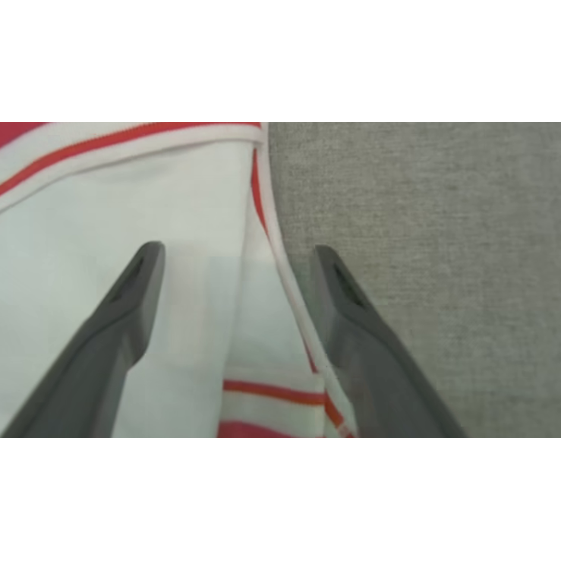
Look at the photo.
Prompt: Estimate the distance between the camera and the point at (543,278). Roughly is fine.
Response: 5 inches

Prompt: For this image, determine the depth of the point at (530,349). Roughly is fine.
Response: 5 inches

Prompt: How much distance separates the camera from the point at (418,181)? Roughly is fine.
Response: 5 inches

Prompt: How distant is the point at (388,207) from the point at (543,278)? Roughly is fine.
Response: 2 inches

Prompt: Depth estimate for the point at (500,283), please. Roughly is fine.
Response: 5 inches

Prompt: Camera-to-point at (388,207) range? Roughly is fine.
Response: 5 inches

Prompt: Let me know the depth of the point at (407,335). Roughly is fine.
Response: 5 inches

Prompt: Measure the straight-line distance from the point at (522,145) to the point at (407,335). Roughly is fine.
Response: 3 inches

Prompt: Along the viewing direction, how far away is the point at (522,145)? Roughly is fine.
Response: 5 inches

